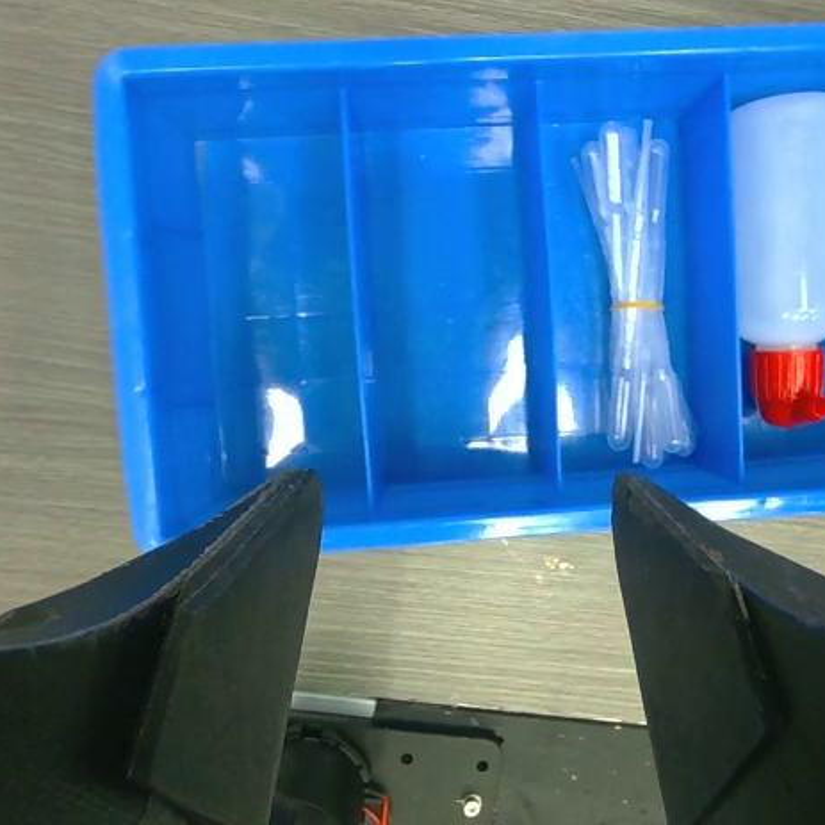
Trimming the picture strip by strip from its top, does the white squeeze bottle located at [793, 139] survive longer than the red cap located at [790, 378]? no
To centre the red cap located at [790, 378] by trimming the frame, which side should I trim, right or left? left
